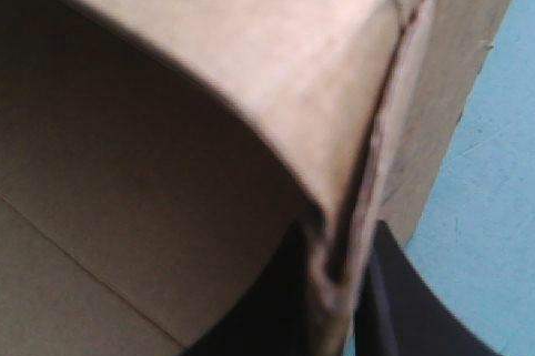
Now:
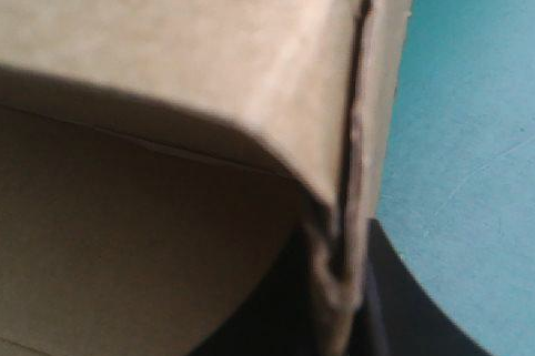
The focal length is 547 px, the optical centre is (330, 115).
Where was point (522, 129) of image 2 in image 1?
[480, 130]
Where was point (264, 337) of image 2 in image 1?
on the gripper
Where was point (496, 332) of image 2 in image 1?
hidden
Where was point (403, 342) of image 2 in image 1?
on the gripper
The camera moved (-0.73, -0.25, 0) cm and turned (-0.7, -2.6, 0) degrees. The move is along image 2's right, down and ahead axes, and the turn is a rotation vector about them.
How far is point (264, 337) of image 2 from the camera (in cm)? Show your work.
Same point in image 1: it moves with the camera, so can't triangulate
Estimated depth ~ 7.4 cm
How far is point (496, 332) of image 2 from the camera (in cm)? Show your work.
Same point in image 1: hidden, so can't triangulate
Estimated depth ~ 22.5 cm
